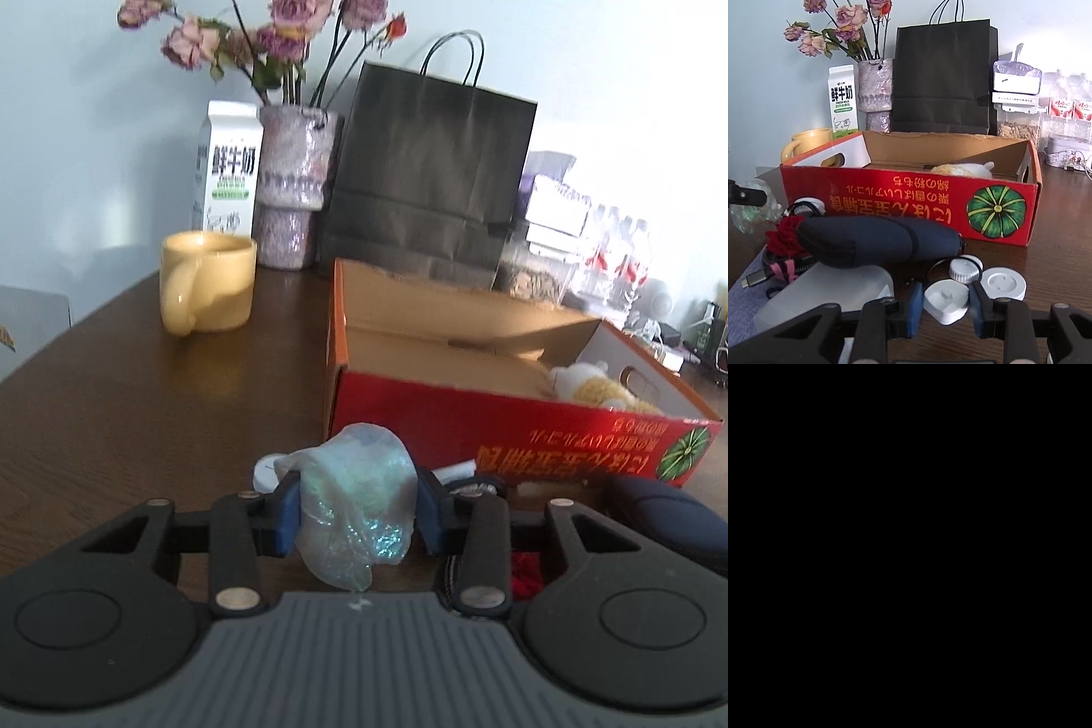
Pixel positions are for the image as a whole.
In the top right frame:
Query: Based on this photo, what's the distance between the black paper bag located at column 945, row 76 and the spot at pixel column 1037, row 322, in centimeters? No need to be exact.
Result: 62 cm.
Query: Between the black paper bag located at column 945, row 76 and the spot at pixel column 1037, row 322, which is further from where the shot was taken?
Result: The black paper bag located at column 945, row 76.
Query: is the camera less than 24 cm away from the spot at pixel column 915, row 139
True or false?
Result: False.
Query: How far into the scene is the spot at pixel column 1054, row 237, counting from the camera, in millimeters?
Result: 267 mm.
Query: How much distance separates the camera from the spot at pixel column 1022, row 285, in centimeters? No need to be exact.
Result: 19 cm.
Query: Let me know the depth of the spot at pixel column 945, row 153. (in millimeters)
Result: 488 mm.
